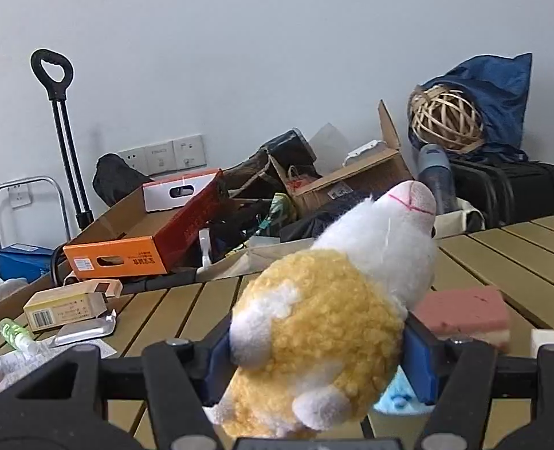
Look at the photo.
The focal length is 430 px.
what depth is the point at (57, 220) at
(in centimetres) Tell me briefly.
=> The point at (57, 220) has a depth from the camera of 122.9 cm.
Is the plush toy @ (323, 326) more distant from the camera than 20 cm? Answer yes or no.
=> No.
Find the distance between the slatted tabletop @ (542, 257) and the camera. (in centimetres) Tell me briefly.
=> Looking through the camera, the slatted tabletop @ (542, 257) is about 46.8 cm away.
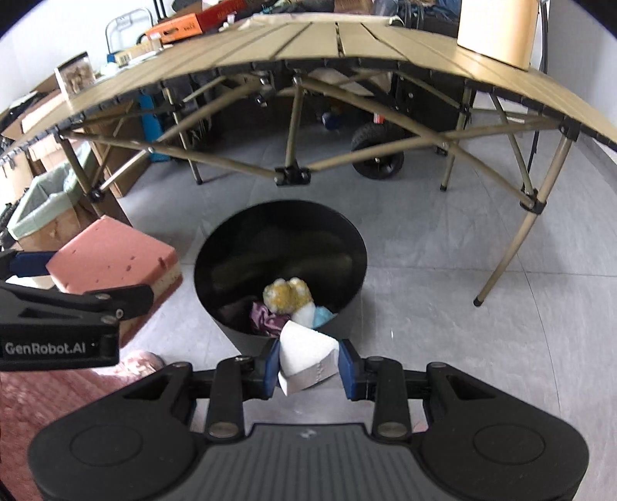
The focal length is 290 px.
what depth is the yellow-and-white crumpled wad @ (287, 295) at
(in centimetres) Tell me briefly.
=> The yellow-and-white crumpled wad @ (287, 295) has a depth from the camera of 49.7 cm.
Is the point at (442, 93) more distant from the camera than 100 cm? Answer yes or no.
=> No.
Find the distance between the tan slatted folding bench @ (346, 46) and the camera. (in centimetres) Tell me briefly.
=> Looking through the camera, the tan slatted folding bench @ (346, 46) is about 22.5 cm away.
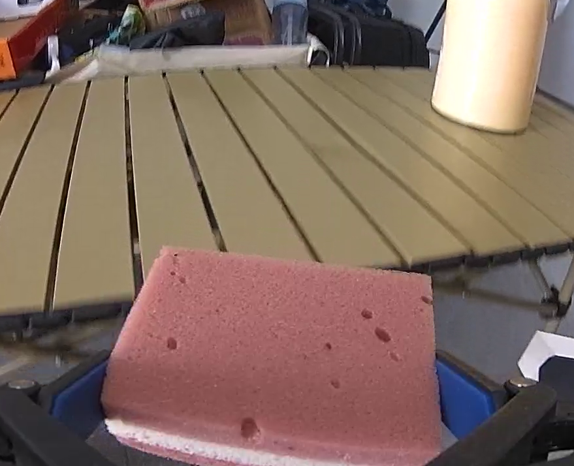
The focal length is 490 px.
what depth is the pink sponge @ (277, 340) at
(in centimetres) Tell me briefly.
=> The pink sponge @ (277, 340) has a depth from the camera of 14.0 cm.
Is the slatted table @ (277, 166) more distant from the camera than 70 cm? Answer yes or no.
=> No.
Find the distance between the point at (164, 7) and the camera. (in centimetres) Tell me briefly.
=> Looking through the camera, the point at (164, 7) is about 85.4 cm away.
